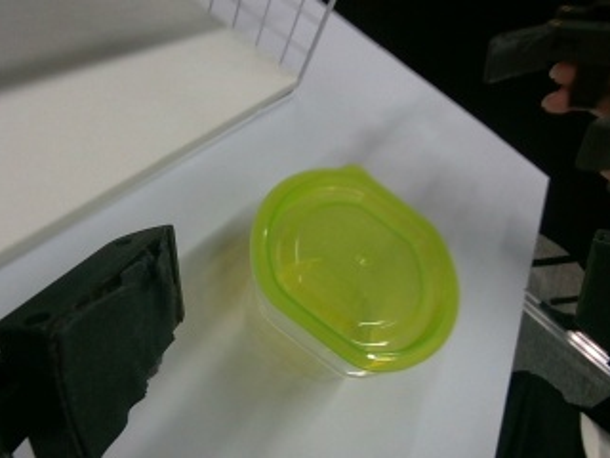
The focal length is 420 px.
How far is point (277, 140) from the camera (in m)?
0.309
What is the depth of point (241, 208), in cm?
25.7
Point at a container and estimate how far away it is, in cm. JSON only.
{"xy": [357, 266], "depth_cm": 19.8}
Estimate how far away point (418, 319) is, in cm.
19.0
